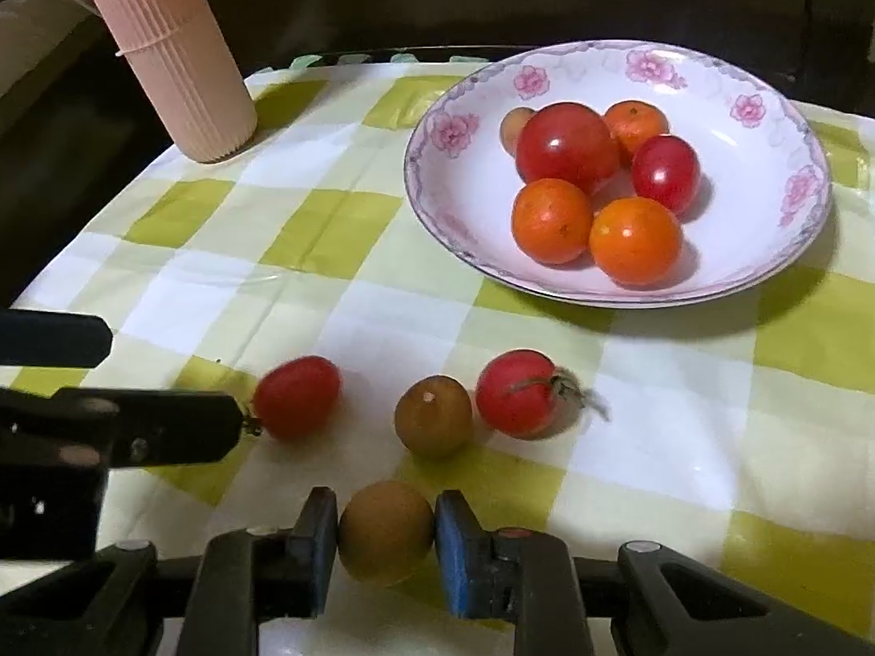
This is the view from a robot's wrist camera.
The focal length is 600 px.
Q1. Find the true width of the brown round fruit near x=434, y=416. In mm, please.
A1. approximately 27 mm

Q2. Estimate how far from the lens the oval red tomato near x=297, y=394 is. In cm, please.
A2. approximately 20.6 cm

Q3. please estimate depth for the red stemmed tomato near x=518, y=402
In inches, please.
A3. approximately 7.3 in

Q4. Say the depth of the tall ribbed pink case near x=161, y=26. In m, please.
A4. approximately 0.275 m

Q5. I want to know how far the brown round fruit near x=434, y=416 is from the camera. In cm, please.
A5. approximately 18.9 cm

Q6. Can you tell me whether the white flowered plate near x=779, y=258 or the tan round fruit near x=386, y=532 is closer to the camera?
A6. the tan round fruit

